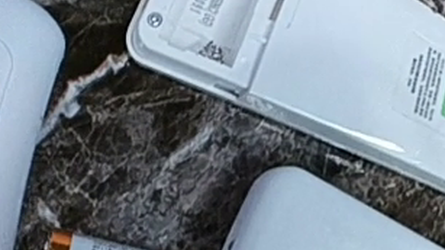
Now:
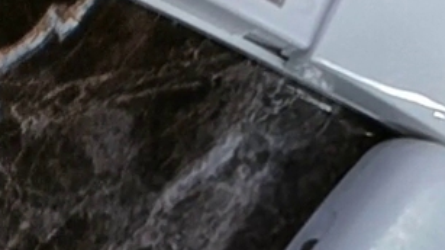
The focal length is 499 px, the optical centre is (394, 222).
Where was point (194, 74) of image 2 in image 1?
[187, 93]
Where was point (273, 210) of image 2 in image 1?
[231, 171]
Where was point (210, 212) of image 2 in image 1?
[196, 170]
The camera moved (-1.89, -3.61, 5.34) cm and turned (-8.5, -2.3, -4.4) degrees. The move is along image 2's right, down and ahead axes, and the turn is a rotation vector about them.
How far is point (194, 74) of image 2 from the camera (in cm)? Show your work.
Same point in image 1: (187, 93)
Lens distortion: too large to triangulate
Depth ≈ 7.0 cm
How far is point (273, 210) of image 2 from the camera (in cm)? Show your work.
Same point in image 1: (231, 171)
Lens distortion: too large to triangulate
Depth ≈ 8.1 cm
